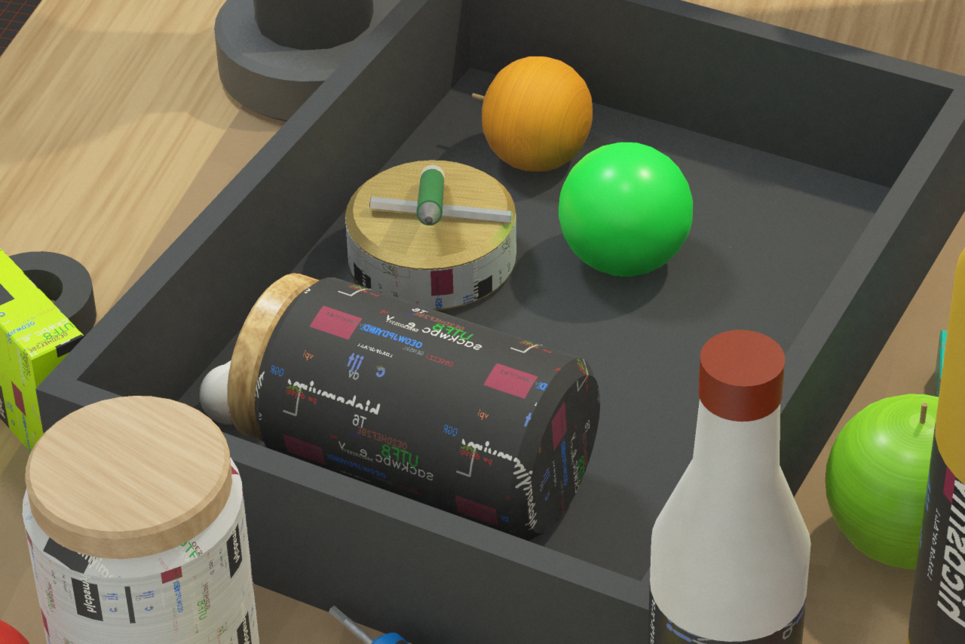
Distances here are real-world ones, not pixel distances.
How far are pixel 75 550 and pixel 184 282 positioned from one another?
0.796 feet

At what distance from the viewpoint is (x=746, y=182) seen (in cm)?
137.2

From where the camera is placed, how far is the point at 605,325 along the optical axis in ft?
4.23

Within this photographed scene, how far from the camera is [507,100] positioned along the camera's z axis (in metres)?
1.34

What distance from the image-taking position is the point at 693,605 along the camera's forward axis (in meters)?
0.98

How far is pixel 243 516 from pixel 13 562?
18.1 centimetres

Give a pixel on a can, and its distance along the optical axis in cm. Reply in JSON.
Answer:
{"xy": [437, 251], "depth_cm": 127.9}

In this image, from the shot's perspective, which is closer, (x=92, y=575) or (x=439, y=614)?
(x=92, y=575)

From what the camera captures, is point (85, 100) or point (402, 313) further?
point (85, 100)

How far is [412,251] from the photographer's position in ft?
4.20

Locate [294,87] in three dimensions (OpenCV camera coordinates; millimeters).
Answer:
(-101, -125, 1403)

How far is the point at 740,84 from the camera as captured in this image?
1372 millimetres

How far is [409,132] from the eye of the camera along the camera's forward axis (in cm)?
140.6

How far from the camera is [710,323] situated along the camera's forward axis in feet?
4.23

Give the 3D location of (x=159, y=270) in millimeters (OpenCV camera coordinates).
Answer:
(-150, -24, 1214)

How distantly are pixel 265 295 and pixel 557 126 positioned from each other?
0.23m

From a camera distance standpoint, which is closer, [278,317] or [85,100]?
[278,317]

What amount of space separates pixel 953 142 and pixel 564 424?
0.894ft
